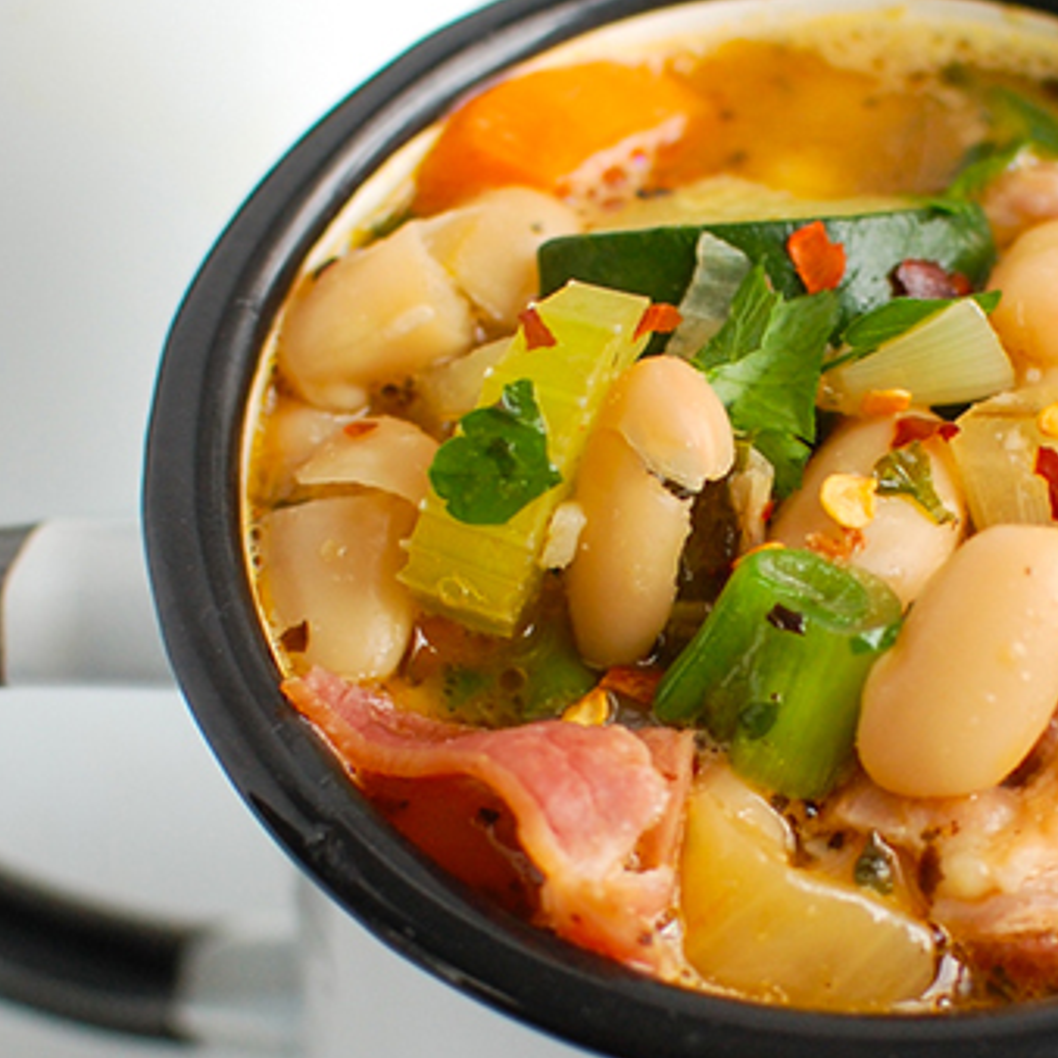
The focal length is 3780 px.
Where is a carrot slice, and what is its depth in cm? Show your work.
Position in the image: (553, 132)
Edge pixels: (416, 173), (697, 95)
Size in pixels = √((697 − 416)² + (173 − 95)²) = 292 px
Real size ≈ 1.9 cm
Depth = focal length × real size / size in pixels = 3780 × 1.9 / 292 = 24.6 cm
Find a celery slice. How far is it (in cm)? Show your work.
Position in the image: (569, 416)
Edge pixels: (454, 616), (610, 288)
Size in pixels = √((610 − 454)² + (616 − 288)²) = 363 px
Real size ≈ 2.1 cm
Depth = focal length × real size / size in pixels = 3780 × 2.1 / 363 = 21.9 cm
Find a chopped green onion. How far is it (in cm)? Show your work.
Position in the image: (784, 666)
Edge pixels: (738, 772), (831, 563)
Size in pixels = √((831 − 738)² + (772 − 563)²) = 229 px
Real size ≈ 1.3 cm
Depth = focal length × real size / size in pixels = 3780 × 1.3 / 229 = 21.5 cm
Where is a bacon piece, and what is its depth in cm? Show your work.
Position in the image: (547, 803)
Edge pixels: (285, 691), (675, 881)
Size in pixels = √((675 − 285)² + (881 − 691)²) = 434 px
Real size ≈ 2.4 cm
Depth = focal length × real size / size in pixels = 3780 × 2.4 / 434 = 20.9 cm
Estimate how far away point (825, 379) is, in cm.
23.0
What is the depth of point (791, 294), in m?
0.232
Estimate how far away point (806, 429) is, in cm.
22.7
